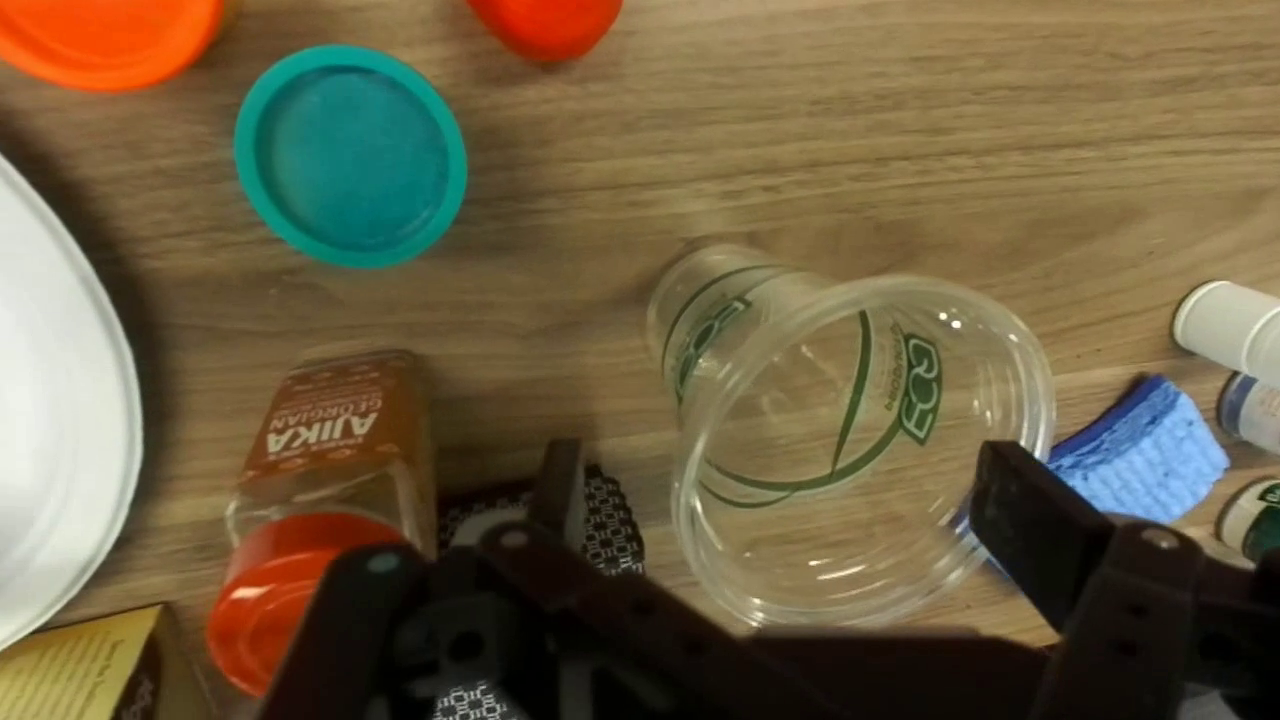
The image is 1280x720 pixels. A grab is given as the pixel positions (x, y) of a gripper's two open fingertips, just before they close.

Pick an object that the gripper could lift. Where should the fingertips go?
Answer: [[233, 54], [482, 223]]

